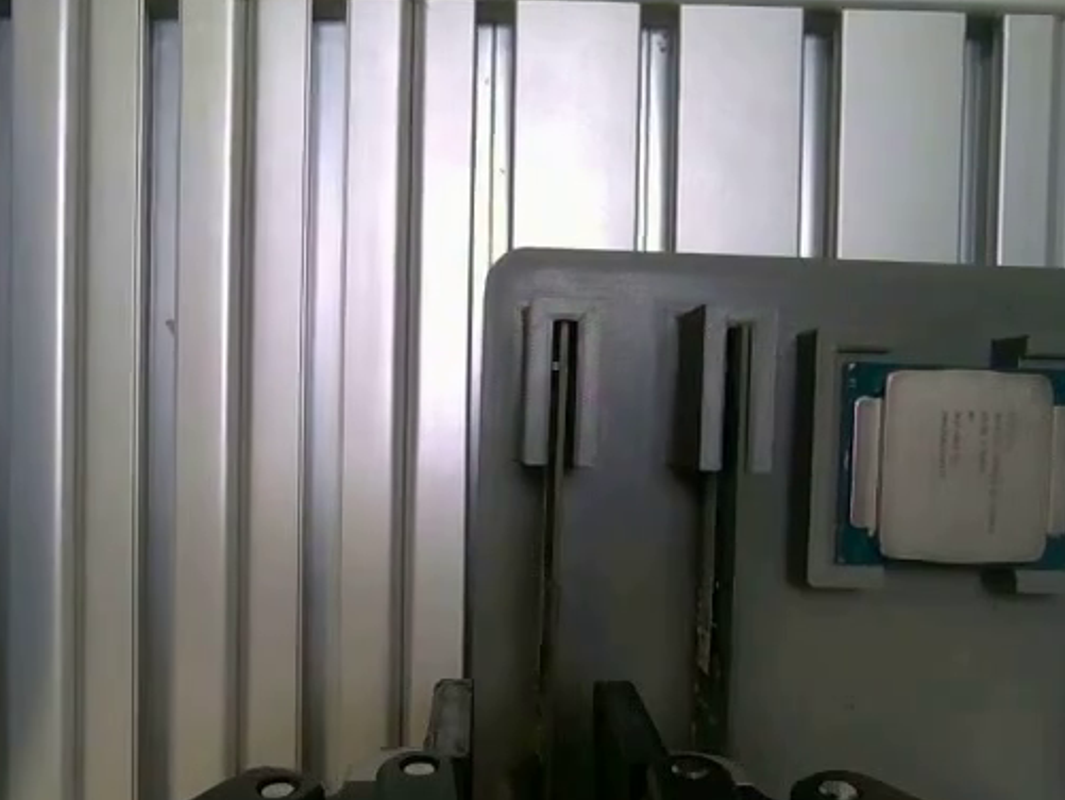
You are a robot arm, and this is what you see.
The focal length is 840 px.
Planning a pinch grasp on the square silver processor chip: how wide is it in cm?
around 3.8cm
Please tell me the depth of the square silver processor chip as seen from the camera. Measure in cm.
around 18.1cm
